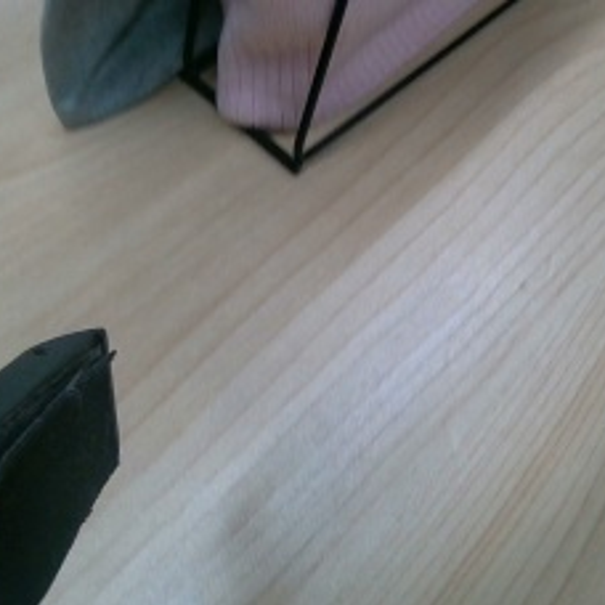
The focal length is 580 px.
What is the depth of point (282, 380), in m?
0.167
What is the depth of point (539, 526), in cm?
14.6
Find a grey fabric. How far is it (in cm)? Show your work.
Location: (112, 41)
Opposite edges: (43, 63), (179, 63)
Size in the image = 179 − 43 = 136 px
Real size ≈ 4.9 cm
Distance from the camera = focal length × real size ÷ size in the image = 580 × 4.9 ÷ 136 = 20.9 cm
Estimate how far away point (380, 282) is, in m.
0.179
